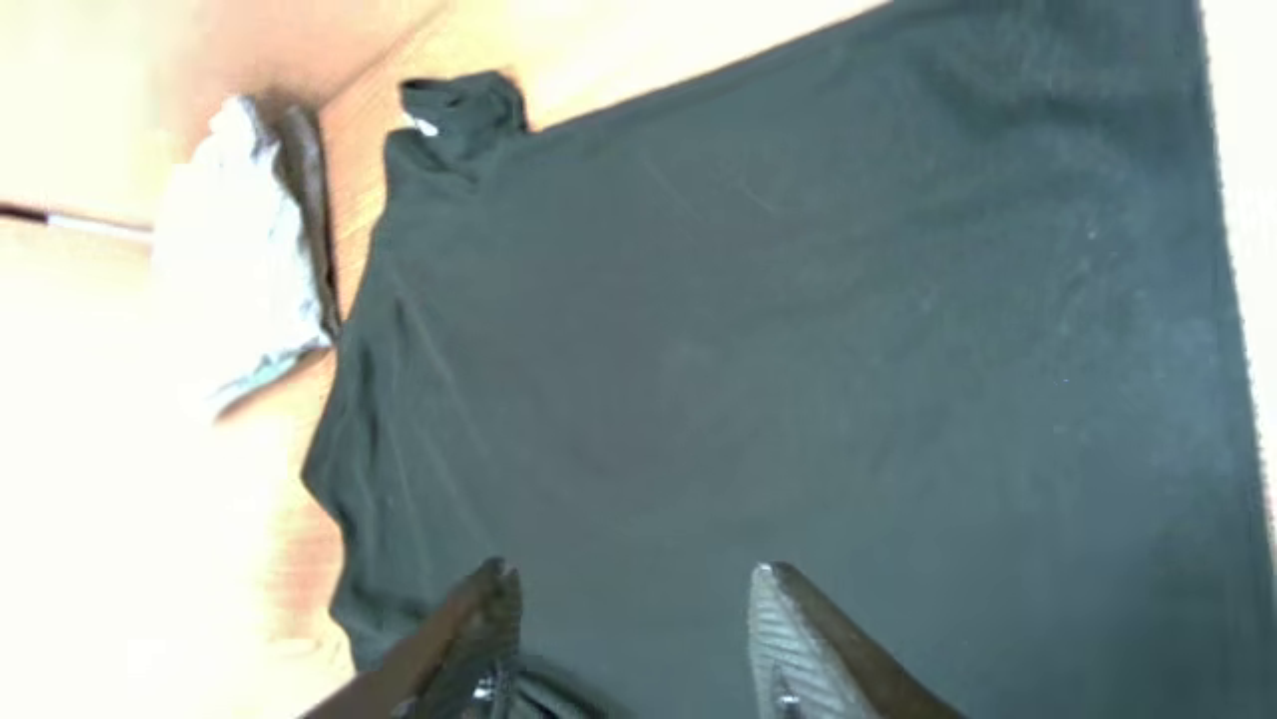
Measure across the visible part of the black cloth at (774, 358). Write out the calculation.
True size ≈ 61.0 cm
Edge pixels: (340, 358), (1242, 358)
Size in the image = 1242 − 340 = 902 px
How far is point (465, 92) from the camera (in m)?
0.511
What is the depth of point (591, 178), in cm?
45.0
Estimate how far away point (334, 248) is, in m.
0.653
